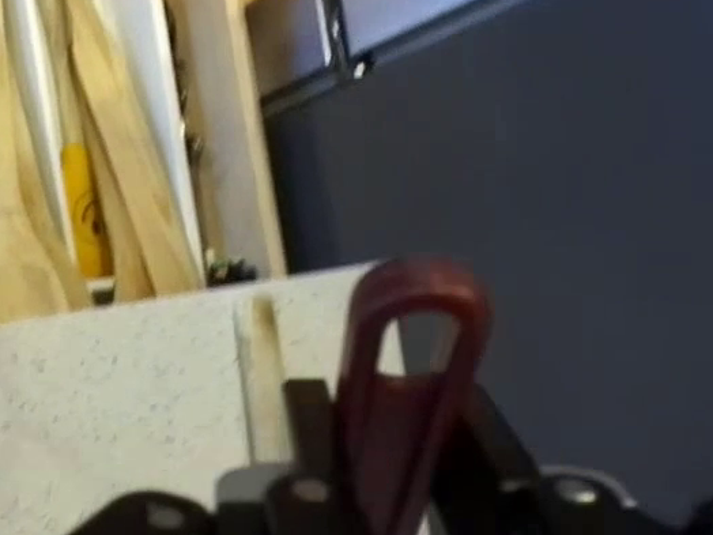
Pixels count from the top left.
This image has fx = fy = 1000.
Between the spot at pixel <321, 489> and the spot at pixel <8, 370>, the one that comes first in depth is the spot at pixel <321, 489>.
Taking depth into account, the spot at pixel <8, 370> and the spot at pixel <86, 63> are 27.5 centimeters apart.
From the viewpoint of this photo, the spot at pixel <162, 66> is 69.7 centimeters away.
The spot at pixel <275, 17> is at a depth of 74.4 centimeters.
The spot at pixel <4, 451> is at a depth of 45.8 centimeters.
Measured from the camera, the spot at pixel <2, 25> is 62.2 centimeters away.
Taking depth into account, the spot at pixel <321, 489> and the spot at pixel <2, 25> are 57.0 centimeters apart.
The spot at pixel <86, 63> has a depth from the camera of 66.7 centimeters.
